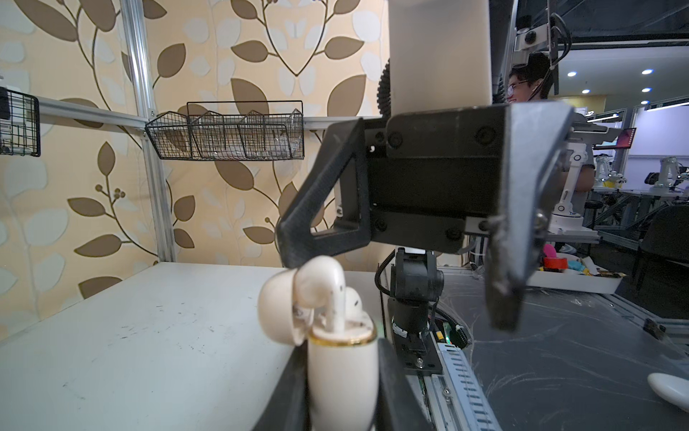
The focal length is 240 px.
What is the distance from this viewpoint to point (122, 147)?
0.69 m

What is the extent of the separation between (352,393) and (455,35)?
0.13 m

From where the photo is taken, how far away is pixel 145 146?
748mm

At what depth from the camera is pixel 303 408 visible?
6.1cm

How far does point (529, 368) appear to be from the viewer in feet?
1.25

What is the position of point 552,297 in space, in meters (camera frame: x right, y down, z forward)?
(0.502, 0.185, 0.578)

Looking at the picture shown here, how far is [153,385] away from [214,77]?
72.7cm

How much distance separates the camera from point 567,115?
83mm

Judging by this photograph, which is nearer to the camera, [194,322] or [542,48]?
[194,322]

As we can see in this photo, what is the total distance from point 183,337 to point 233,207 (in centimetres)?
42.8

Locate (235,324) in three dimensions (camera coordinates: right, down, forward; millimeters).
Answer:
(-220, 206, 486)

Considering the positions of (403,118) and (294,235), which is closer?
(294,235)

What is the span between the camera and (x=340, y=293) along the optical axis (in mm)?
76

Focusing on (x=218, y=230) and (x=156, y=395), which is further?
(x=218, y=230)

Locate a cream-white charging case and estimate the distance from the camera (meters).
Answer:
(343, 384), 0.064 meters

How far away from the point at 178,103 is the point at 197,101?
0.212 feet

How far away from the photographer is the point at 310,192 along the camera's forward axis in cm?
9.1

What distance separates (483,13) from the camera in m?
0.10
